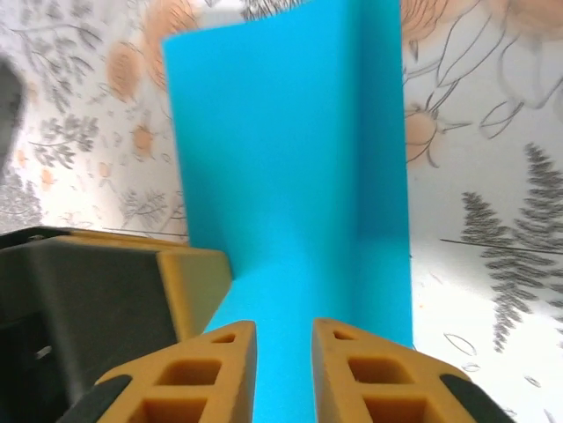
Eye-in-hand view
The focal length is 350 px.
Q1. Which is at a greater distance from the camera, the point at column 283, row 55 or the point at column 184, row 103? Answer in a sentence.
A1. For the point at column 283, row 55 versus the point at column 184, row 103, the deeper object is the point at column 184, row 103.

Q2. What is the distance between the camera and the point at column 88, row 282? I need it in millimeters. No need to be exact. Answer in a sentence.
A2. The point at column 88, row 282 appears at a camera distance of 101 millimetres.

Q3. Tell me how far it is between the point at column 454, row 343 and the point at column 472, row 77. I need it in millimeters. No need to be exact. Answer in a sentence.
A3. The straight-line distance between the point at column 454, row 343 and the point at column 472, row 77 is 81 millimetres.

